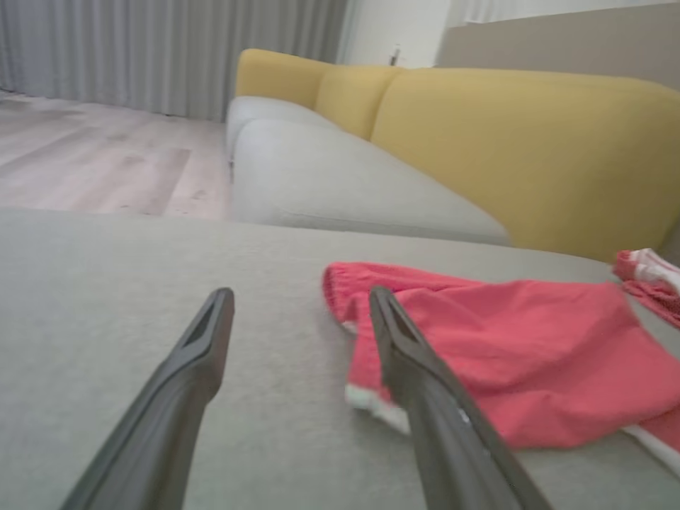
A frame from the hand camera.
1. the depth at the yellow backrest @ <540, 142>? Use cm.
Maybe 82.7 centimeters.
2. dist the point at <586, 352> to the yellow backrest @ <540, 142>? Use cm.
My estimate is 70.8 centimeters.
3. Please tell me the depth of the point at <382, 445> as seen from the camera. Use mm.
I'd estimate 190 millimeters.
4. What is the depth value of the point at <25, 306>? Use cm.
Somewhere near 20.8 centimeters.
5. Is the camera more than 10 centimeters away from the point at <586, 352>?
yes
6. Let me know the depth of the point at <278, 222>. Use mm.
Close to 628 millimeters.
